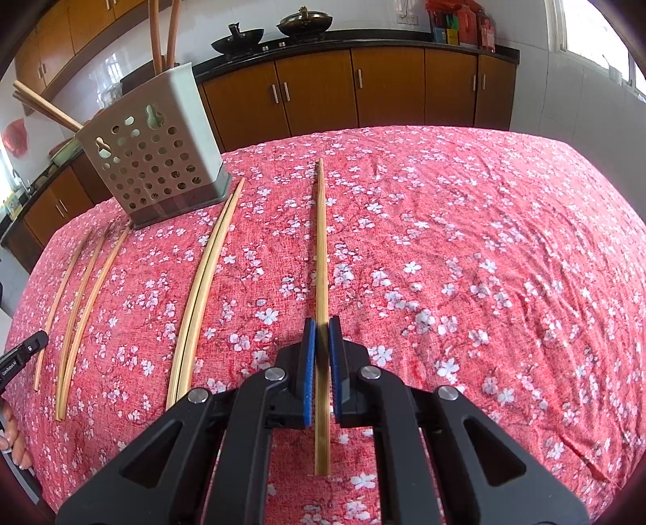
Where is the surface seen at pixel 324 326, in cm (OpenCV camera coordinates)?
(0.1, 3.3, 12.7)

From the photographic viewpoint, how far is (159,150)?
0.178 metres

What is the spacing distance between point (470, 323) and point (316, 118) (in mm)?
1351

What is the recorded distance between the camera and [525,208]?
0.177m

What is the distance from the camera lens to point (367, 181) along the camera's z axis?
22.3 centimetres

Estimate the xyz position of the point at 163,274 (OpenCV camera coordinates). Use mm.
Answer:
(-135, 10, 180)

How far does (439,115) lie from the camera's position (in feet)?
3.977

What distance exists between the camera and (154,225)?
0.237 m

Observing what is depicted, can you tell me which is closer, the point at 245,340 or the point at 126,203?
the point at 245,340

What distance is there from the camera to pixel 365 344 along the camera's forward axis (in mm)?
125

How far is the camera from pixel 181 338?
0.135m

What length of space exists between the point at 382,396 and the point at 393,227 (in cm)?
13.8

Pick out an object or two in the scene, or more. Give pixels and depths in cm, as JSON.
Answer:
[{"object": "tablecloth", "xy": [484, 282], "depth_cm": 13.5}]

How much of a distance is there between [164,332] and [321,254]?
12.4 cm

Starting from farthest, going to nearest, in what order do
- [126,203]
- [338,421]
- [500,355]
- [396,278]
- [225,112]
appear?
[225,112]
[126,203]
[396,278]
[500,355]
[338,421]

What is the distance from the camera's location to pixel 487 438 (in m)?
0.042

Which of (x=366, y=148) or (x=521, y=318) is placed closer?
(x=521, y=318)
